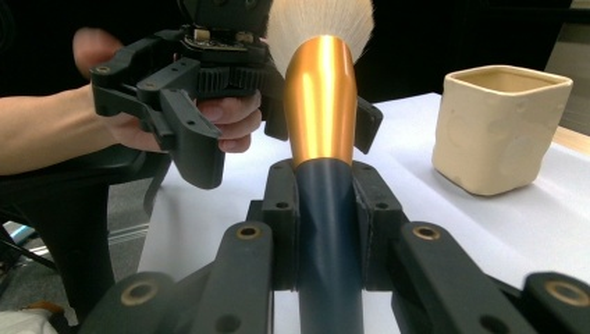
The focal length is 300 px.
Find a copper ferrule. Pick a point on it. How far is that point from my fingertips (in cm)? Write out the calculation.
Where the fingertips would meet: at (317, 184), depth ≈ 11.2 cm
Copper ferrule: at (320, 105), depth ≈ 8.9 cm
Forward = object depth - fingertip depth = 8.9 - 11.2 = -2.3 cm
Right of the fingertips ≈ -0.1 cm
Down from the fingertips ≈ -2.5 cm
Total distance = √(forward² + right² + down²) = √((-2.3)² + (-0.1)² + (-2.5)²) = 3.4 cm
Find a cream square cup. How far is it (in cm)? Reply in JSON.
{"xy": [497, 128], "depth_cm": 26.0}
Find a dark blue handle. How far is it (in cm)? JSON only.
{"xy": [327, 235], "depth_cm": 7.6}
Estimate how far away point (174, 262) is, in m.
0.26
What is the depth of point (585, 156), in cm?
35.1
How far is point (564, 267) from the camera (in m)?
0.22
